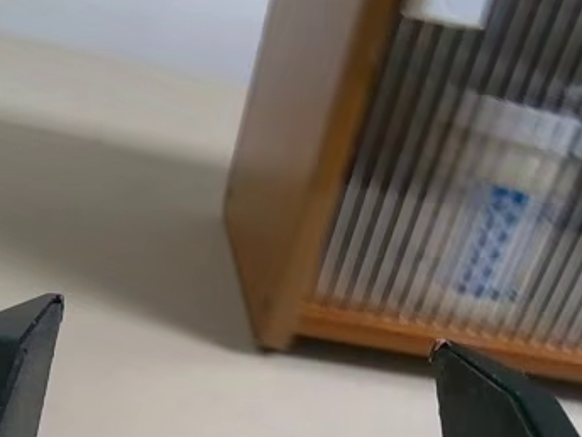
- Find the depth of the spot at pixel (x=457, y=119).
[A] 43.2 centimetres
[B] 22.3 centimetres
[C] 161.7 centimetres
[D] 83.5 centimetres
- B
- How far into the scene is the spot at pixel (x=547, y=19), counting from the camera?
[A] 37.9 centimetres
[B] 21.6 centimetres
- B
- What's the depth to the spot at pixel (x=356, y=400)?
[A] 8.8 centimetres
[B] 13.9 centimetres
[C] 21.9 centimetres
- C
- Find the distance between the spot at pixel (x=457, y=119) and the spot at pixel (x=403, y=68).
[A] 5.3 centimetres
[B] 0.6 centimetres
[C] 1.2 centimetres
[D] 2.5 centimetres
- D
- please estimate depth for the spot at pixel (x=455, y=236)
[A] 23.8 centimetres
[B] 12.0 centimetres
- A
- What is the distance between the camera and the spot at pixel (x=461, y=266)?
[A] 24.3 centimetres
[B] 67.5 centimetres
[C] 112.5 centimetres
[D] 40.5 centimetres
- A
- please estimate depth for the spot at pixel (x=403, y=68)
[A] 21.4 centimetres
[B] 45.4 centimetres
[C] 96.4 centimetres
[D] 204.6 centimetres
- A
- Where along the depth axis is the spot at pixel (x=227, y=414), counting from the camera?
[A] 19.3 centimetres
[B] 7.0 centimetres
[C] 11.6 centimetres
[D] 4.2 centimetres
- A
